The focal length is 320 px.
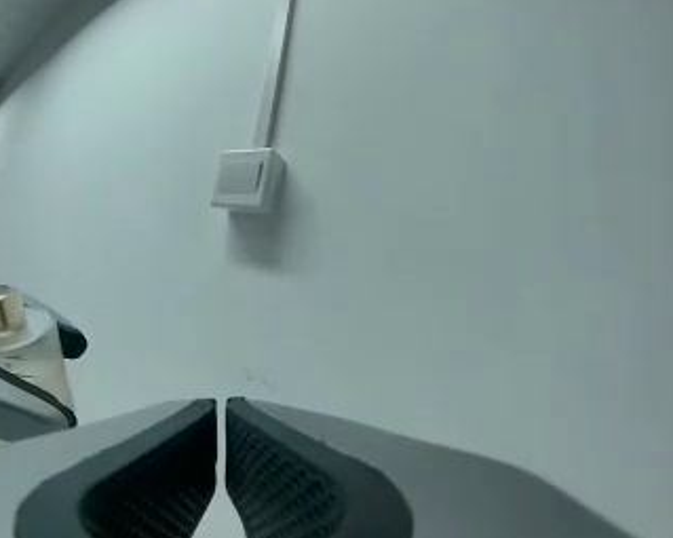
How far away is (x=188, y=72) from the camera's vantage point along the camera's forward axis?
0.53 meters

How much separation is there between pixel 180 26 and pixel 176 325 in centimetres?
69.6

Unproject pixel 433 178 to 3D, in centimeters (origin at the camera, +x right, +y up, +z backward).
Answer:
(11.2, 9.9, -36.7)

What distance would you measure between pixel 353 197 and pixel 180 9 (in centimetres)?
70.6

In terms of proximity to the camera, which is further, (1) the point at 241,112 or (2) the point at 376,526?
(1) the point at 241,112

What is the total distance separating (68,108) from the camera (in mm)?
742

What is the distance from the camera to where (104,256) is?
54.5cm

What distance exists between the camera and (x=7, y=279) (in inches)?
29.42

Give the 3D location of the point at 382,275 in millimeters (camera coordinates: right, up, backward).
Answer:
(52, -7, -372)

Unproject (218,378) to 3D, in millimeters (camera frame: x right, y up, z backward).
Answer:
(-158, -159, -420)

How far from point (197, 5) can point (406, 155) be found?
2.129 ft

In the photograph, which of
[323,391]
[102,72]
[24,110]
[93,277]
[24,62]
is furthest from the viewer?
[24,62]

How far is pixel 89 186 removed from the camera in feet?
1.98

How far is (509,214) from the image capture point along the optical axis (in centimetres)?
33.8

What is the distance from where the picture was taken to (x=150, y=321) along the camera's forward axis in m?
0.47

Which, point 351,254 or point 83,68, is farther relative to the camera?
point 83,68

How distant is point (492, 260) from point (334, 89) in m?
0.30

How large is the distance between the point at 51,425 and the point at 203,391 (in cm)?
34.1

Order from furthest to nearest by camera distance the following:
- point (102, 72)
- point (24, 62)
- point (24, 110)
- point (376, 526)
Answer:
point (24, 62), point (24, 110), point (102, 72), point (376, 526)

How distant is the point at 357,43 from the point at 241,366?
487 mm

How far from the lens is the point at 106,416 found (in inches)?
18.96

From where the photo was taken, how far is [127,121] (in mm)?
588
